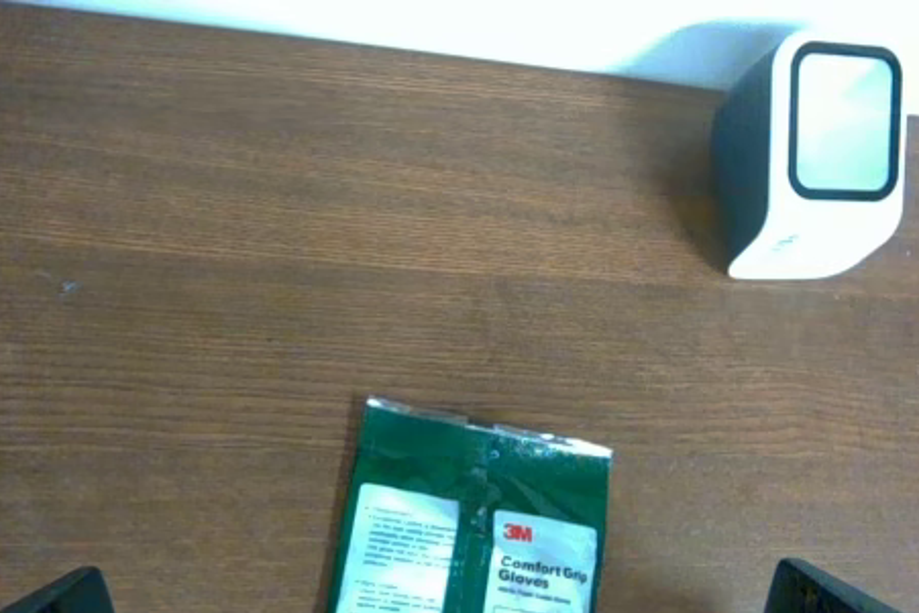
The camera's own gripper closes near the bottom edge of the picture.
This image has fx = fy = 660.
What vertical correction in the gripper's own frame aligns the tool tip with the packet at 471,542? 6.2 in down
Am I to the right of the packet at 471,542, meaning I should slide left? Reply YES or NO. NO
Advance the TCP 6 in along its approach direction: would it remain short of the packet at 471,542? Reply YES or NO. YES
